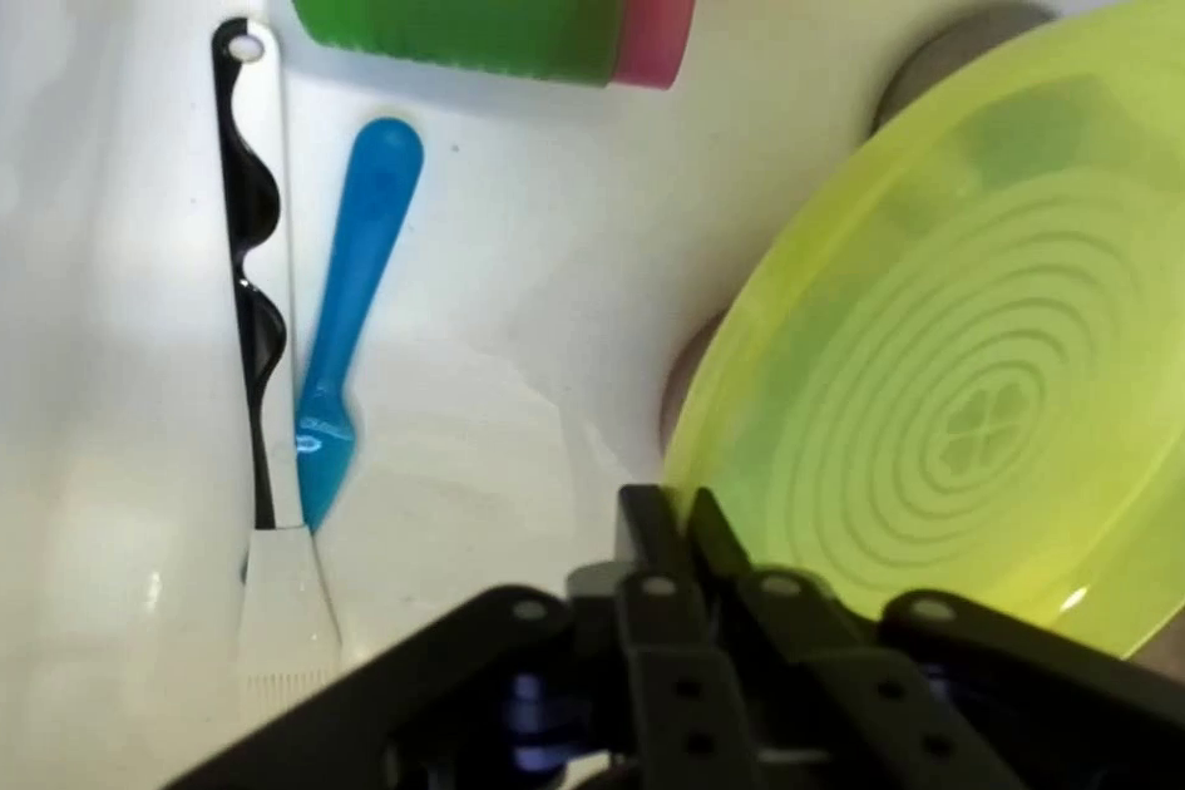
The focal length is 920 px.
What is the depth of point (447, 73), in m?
0.287
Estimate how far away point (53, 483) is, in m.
0.317
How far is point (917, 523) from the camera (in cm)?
20.5
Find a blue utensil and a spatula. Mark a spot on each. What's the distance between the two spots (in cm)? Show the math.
Blue utensil: at (361, 252), depth ≈ 30.2 cm
Spatula: at (263, 312), depth ≈ 30.2 cm
Gap across the image ≈ 3.8 cm
Depth gap = 30.2 − 30.2 = 0.0 cm
Straight-line distance = √(gap across the image² + depth gap²) = √(3.8² + 0.0²) = 3.8 cm
